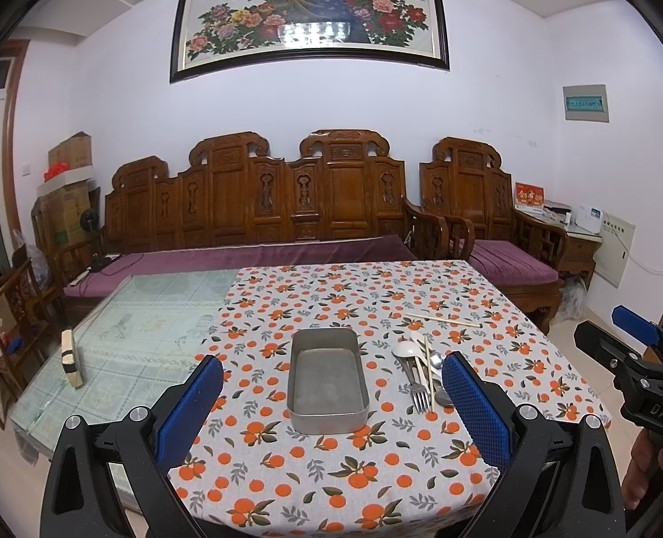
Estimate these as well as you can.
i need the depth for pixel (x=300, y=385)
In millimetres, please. roughly 450 millimetres
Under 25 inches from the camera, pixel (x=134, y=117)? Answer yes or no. no
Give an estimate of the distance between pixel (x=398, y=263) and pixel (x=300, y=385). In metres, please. roughly 0.623 metres
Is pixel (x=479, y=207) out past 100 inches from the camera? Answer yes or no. no
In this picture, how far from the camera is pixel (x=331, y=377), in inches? roughly 18.5 inches
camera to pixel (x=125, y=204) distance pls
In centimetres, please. roughly 146.2 centimetres
